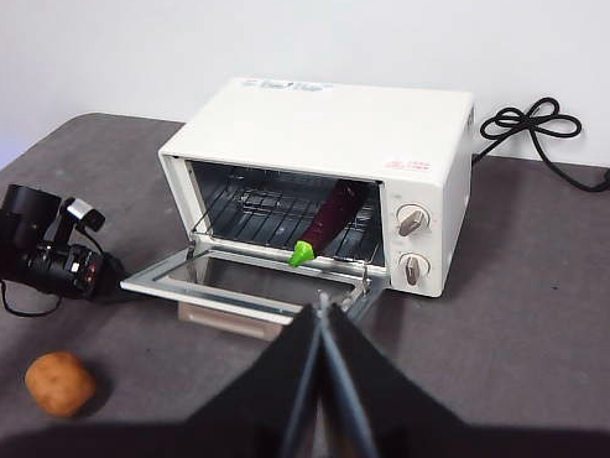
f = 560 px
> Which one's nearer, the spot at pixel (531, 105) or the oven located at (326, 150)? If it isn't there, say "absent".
The oven located at (326, 150).
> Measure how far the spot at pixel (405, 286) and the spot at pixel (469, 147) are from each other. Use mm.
Approx. 202 millimetres.
